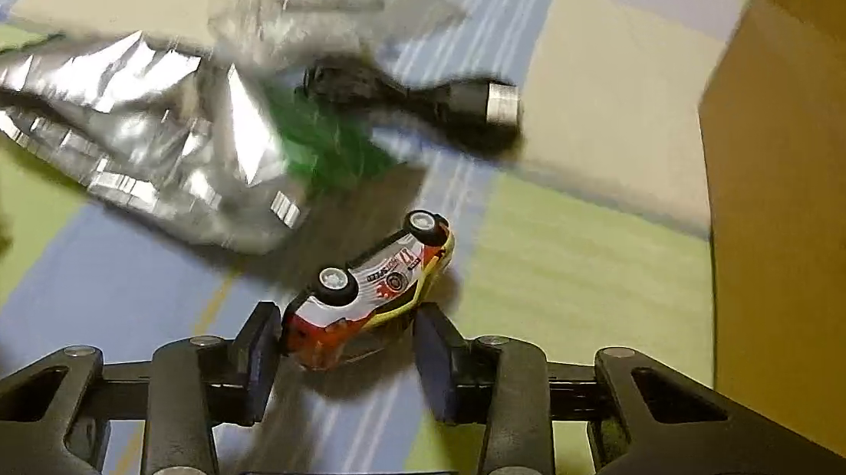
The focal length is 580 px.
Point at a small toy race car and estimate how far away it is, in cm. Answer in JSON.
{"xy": [358, 307], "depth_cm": 13.2}
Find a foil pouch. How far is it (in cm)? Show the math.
Pixel: (171, 135)
Edge pixels: (126, 210), (203, 50)
Span in the image = sqrt((203 - 126)**2 + (210 - 50)**2) = 178 px
Actual span ~ 6.3 cm
Distance = focal length * actual span / span in the image = 580 * 6.3 / 178 = 20.5 cm
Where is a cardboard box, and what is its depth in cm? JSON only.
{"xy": [831, 124], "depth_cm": 12.7}
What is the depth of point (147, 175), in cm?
19.2
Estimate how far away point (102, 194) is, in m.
0.195
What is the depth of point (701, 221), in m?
0.214
